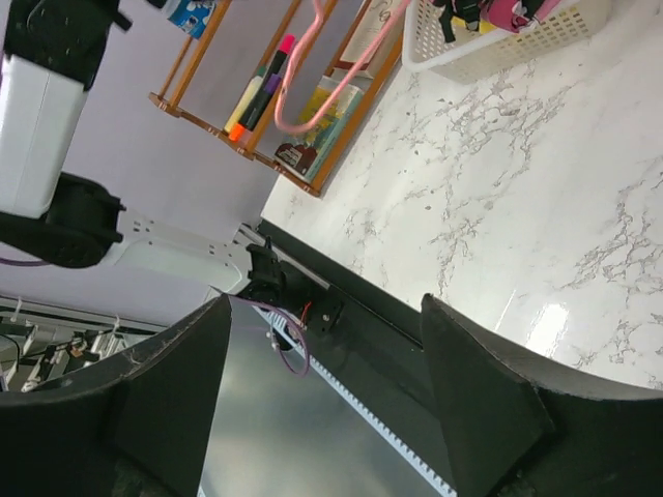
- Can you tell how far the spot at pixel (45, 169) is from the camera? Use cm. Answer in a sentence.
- The distance between the camera and the spot at pixel (45, 169) comes out to 37.6 cm.
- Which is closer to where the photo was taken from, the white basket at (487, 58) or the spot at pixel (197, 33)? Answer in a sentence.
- Between the white basket at (487, 58) and the spot at pixel (197, 33), the one more in the foreground is the white basket at (487, 58).
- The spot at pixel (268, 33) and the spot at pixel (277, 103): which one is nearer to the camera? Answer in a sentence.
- Of the spot at pixel (277, 103) and the spot at pixel (268, 33), the one nearer the lens is the spot at pixel (277, 103).
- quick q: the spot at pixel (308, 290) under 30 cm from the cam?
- no
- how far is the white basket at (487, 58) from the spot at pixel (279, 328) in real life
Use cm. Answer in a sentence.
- Measured point to point, the spot at pixel (279, 328) and the white basket at (487, 58) are 54.9 cm apart.
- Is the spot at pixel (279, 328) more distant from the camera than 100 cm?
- no
